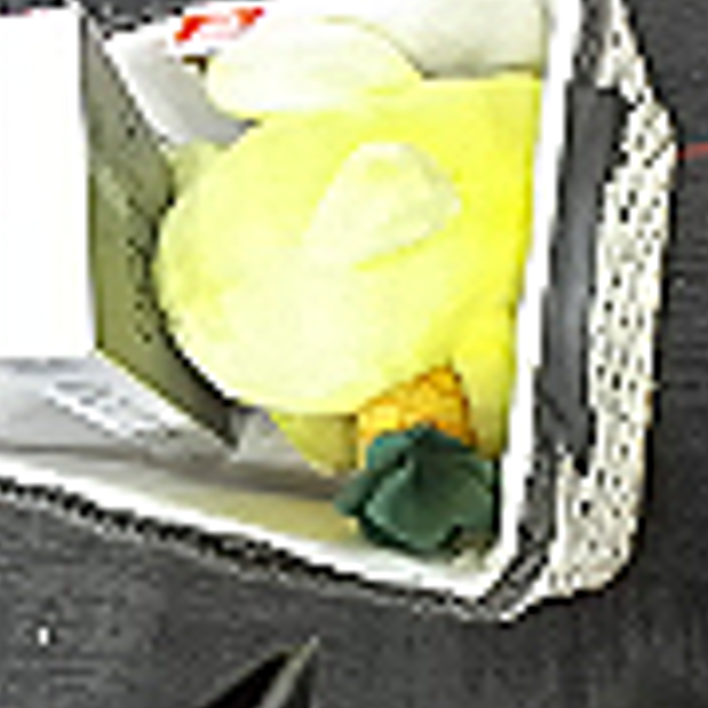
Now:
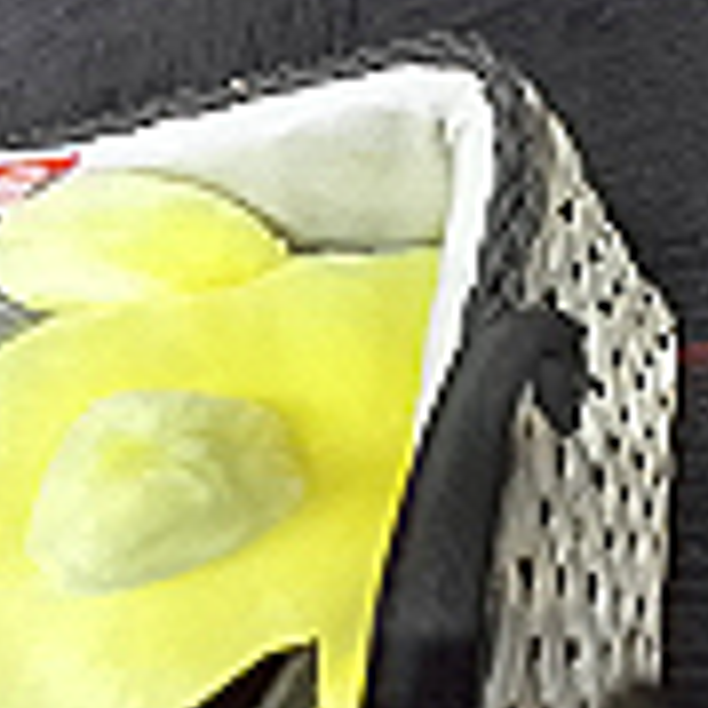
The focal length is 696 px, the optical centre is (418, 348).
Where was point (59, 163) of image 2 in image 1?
[251, 11]
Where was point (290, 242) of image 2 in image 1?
[416, 69]
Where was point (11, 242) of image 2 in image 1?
[238, 67]
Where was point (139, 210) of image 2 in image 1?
[324, 44]
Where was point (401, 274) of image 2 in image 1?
[500, 86]
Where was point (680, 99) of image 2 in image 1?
out of view
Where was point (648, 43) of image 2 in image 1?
out of view
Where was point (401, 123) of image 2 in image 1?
out of view
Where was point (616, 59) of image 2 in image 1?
out of view
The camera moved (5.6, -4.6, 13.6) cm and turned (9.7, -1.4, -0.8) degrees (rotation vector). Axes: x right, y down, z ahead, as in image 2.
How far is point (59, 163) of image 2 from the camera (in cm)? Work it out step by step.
Match in image 1: (251, 11)
Lens distortion: small
Without the rotation = (251, 11) rotated by (-9.7, 1.4, 0.8) degrees = (282, 146)
Shift in x = 282 − 59 = 223 px
Pixels from centre = 282 − 418 = -136 px
Depth = (focal length × move right − pixels from centre × move ahead) / shift = (696 × 5.6 − (-136) × 13.6) / 223 = (3897.6 − (-1849.6)) / 223 = 5747.2 / 223 = 25.8 cm
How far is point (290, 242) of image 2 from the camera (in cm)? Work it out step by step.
Match in image 1: (416, 69)
Lens distortion: small
Without the rotation = (416, 69) rotated by (-9.7, 1.4, 0.8) degrees = (436, 198)
Shift in x = 436 − 290 = 146 px
Pixels from centre = 436 − 418 = 18 px
Depth = (focal length × move right − pixels from centre × move ahead) / shift = (696 × 5.6 − 18 × 13.6) / 146 = (3897.6 − 244.8) / 146 = 3652.8 / 146 = 25.0 cm
